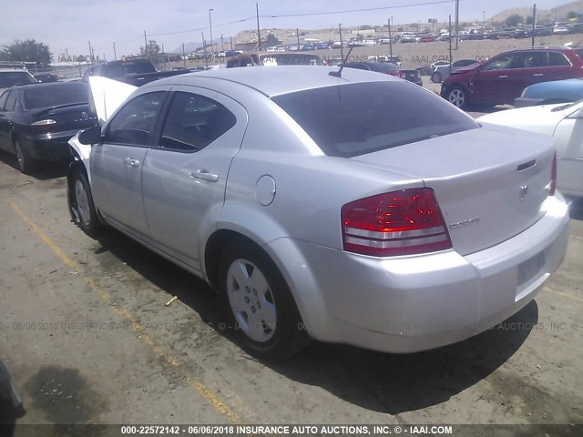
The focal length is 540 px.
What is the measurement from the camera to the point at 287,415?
2.78m

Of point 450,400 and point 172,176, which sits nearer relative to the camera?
point 450,400

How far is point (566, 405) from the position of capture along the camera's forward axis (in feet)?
9.04

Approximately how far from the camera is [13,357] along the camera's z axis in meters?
3.46

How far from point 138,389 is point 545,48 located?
13.8m

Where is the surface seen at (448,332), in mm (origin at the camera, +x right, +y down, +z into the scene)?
(742, 540, 2549)

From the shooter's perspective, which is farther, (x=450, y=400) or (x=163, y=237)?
(x=163, y=237)

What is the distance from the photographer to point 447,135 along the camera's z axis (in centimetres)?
328

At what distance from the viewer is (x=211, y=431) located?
2.70 metres

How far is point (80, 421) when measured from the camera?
2.82 meters

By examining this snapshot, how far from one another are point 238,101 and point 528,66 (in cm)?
1254

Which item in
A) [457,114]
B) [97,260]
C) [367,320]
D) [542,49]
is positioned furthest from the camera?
[542,49]

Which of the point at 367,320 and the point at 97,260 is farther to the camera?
the point at 97,260

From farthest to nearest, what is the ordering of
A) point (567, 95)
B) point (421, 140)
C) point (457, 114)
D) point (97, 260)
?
point (567, 95) → point (97, 260) → point (457, 114) → point (421, 140)

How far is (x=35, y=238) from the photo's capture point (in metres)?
5.86

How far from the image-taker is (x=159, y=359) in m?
3.35

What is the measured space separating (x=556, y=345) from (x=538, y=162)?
115 cm

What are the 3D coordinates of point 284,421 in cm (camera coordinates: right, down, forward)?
(-3, 103, 274)

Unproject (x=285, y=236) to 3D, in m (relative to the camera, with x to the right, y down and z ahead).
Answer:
(-0.03, 0.09, 2.79)

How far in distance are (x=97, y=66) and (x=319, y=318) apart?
16.0m

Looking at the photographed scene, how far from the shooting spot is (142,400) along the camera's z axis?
296cm

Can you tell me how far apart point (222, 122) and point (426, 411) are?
2.06m

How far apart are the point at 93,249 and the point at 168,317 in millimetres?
1876
